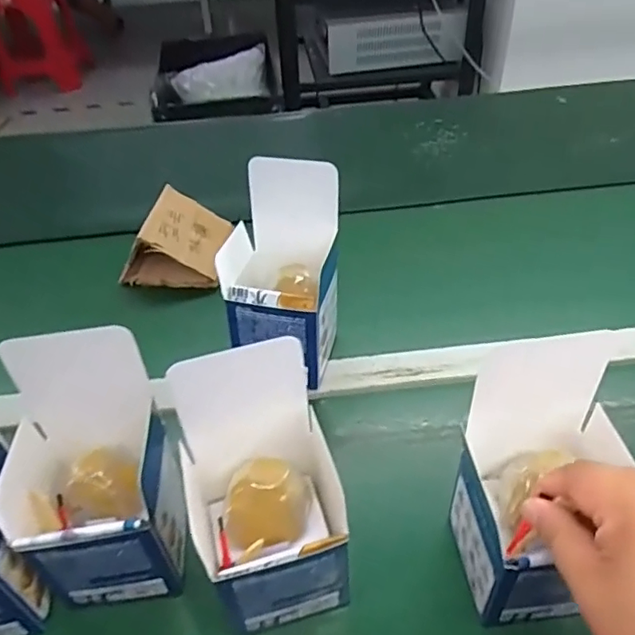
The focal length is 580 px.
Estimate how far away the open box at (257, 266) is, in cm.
51.0
